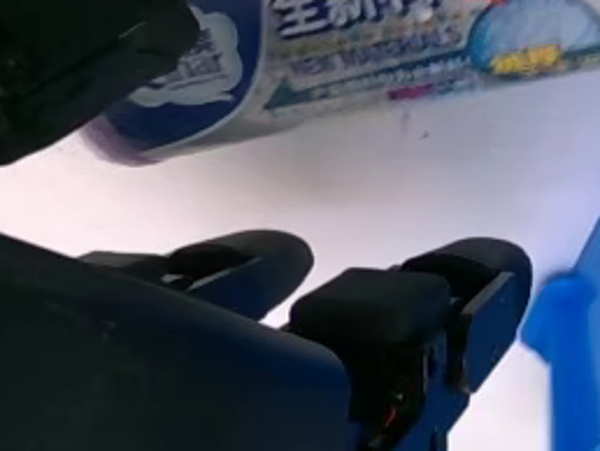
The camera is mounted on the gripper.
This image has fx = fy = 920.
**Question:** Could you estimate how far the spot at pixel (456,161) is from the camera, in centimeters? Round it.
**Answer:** 24 centimeters

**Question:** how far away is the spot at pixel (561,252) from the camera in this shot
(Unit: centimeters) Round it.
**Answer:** 27 centimeters

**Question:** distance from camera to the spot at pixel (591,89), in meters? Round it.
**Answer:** 0.22 meters

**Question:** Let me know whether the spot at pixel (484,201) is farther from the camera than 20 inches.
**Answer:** no

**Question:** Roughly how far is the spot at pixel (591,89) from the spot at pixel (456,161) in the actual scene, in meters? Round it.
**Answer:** 0.04 meters

